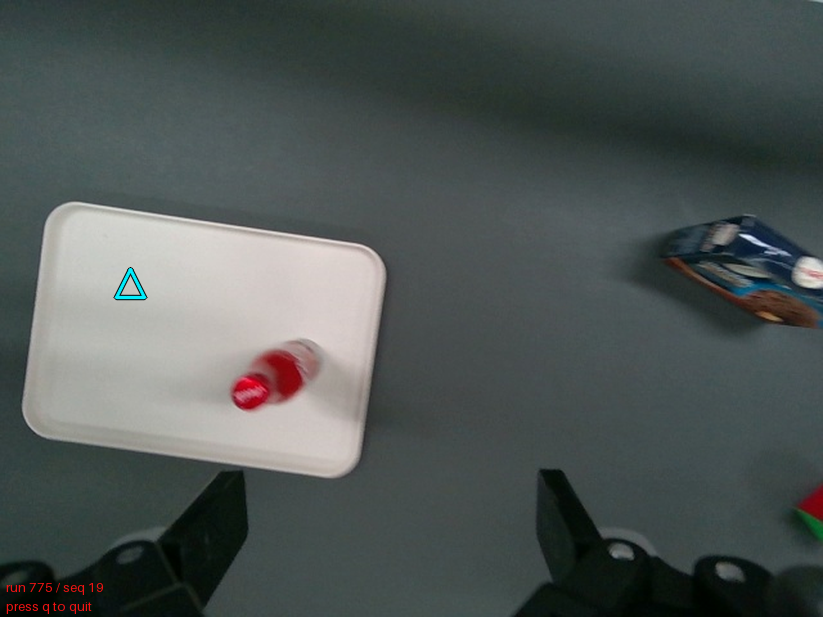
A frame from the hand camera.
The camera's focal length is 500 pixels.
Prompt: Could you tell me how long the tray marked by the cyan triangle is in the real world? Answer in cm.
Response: ~38.5 centimeters

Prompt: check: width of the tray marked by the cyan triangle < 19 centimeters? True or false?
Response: false

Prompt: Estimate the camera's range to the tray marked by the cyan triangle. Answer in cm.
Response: ~55.4 centimeters

